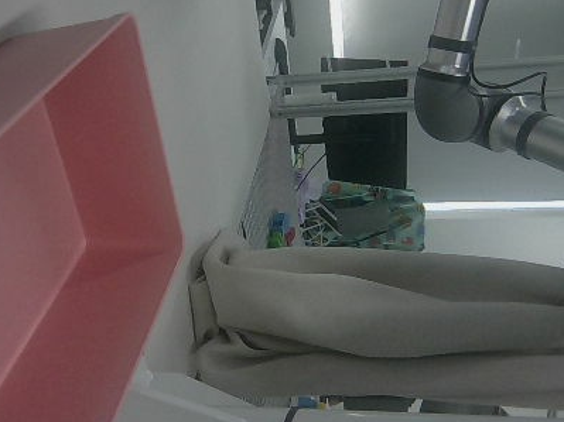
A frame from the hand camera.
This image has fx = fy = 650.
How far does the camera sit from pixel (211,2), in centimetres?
Approximately 118.0 cm.
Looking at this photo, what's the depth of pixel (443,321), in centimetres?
Approximately 97.7 cm.
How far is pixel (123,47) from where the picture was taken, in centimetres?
Approximately 53.3 cm.
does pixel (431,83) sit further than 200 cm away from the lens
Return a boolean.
False
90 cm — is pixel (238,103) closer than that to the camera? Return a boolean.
False
